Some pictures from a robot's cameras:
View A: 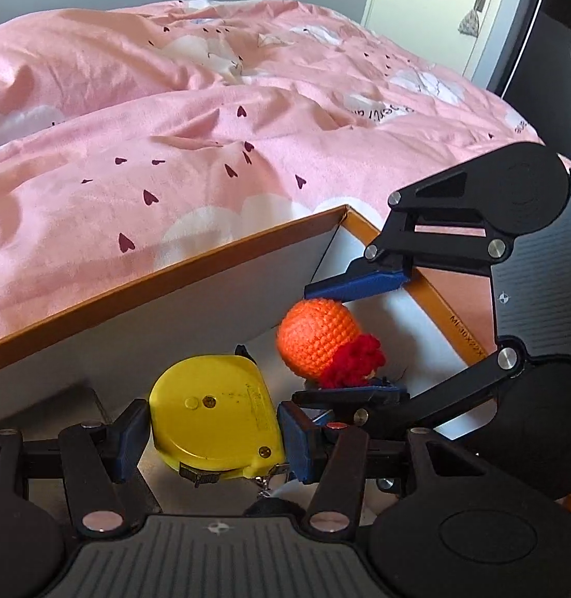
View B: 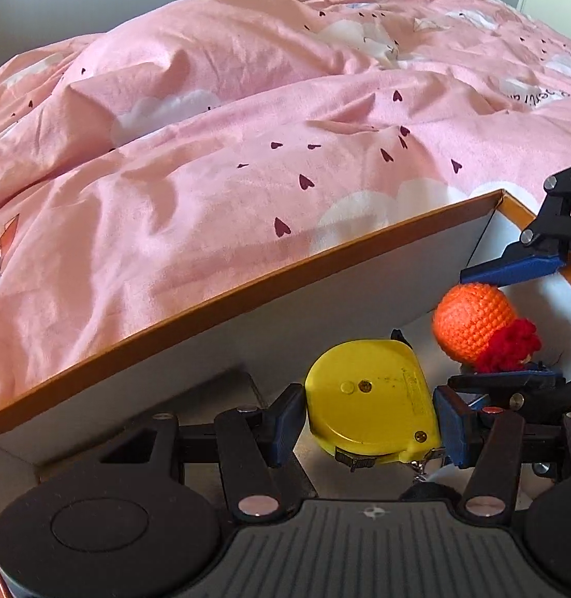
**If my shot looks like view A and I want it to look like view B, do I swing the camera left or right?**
left

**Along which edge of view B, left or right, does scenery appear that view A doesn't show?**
left

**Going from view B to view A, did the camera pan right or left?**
right

